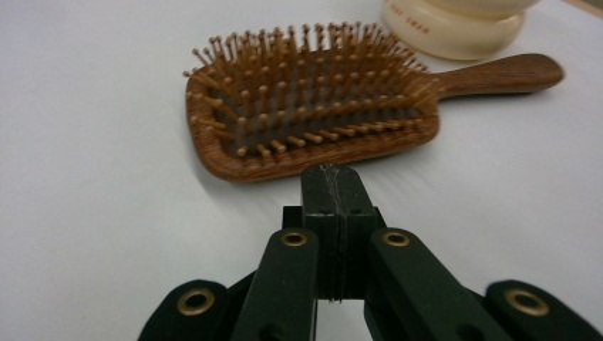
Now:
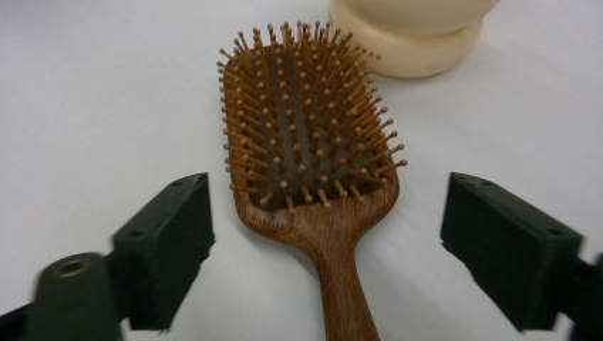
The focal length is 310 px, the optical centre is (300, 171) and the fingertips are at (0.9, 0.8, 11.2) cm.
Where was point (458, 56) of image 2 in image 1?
[498, 45]
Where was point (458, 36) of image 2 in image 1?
[502, 23]
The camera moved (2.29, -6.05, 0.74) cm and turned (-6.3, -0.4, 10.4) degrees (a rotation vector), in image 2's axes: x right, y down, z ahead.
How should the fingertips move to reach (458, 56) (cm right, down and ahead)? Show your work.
In image 1: (498, 45)
Lens distortion: small
Without the rotation = (498, 45) rotated by (6.3, 0.4, -10.4) degrees = (482, -34)
Parallax in y = -34 - 56 = -90 px
Pixels from centre = -34 - 171 = -205 px
Depth = (focal length * move down - pixels from centre * move ahead) / parallax = (310 * (-6.05) - (-205) * 0.74) / (-90) = (-1875.5 - (-151.7)) / (-90) = -1723.8 / (-90) = 19.2 cm
Right of the camera = (x - centre x) * depth / focal length = (458 - 300) * 19.2 / 310 = 9.8 cm
Down from the camera = (y - centre y) * depth / focal length = (56 - 171) * 19.2 / 310 = -7.1 cm
From the fingertips = (right, down, depth) - fingertips = (9.8, -7.1, 19.2) - (0.9, 0.8, 11.2) = (8.9, -7.9, 8.0) cm
Between the fingers? no
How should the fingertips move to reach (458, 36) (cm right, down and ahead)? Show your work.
In image 1: (502, 23)
Lens distortion: small
Without the rotation = (502, 23) rotated by (6.3, 0.4, -10.4) degrees = (484, -60)
Parallax in y = -60 - 36 = -96 px
Pixels from centre = -60 - 171 = -231 px
Depth = (focal length * move down - pixels from centre * move ahead) / parallax = (310 * (-6.05) - (-231) * 0.74) / (-96) = (-1875.5 - (-170.94)) / (-96) = -1704.56 / (-96) = 17.8 cm
Right of the camera ~ 9.2 cm
Down from the camera ~ -7.9 cm
From the fingertips = (right, down, depth) - fingertips = (9.2, -7.9, 17.8) - (0.9, 0.8, 11.2) = (8.3, -8.7, 6.6) cm
Between the fingers? no
